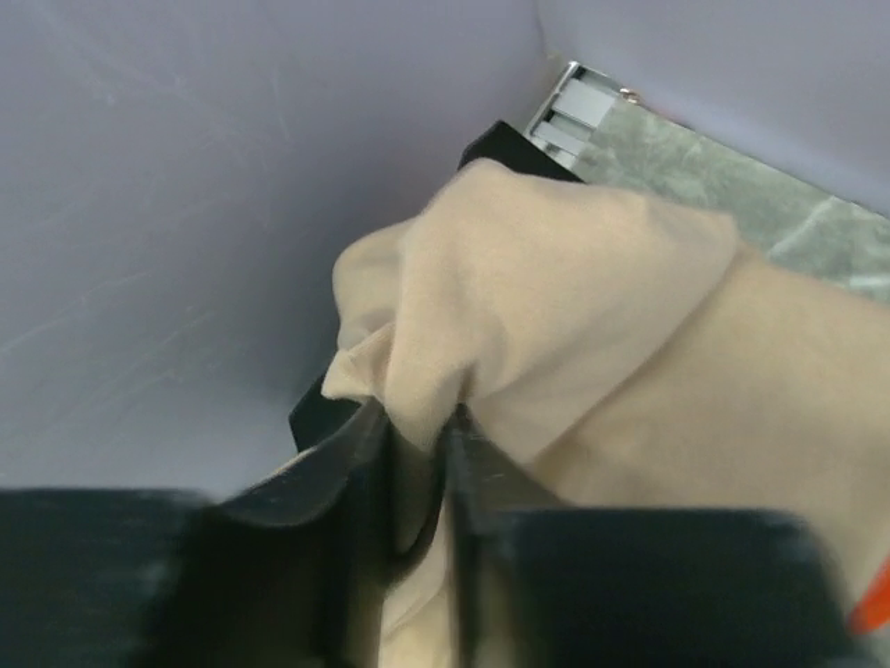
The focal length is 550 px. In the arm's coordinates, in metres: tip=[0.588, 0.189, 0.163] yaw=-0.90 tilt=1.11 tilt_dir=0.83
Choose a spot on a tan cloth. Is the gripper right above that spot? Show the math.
Tan cloth: pixel (634, 355)
Where the gripper would land: (421, 402)
Gap right in the image ≈ 0.056 m
Gap up in the image ≈ 0.016 m
Image right, in the arm's axes = (cos(yaw), sin(yaw)) = (cos(-0.90), sin(-0.90)) = (0.622, -0.783)
Image up, in the arm's axes = (-sin(yaw), cos(yaw)) = (0.783, 0.622)
Move = gap right × image right + gap up × image up = 0.056 × (0.622, -0.783) + 0.016 × (0.783, 0.622) = (0.047, -0.034) m
Goal = tip + move = (0.588, 0.189) + (0.047, -0.034) = (0.635, 0.155) m
Distance to move = √(0.047² + (-0.034)²) = 0.058 m
Lined up (within 0.02 m)? 0.058 ≥ 0.02, so no
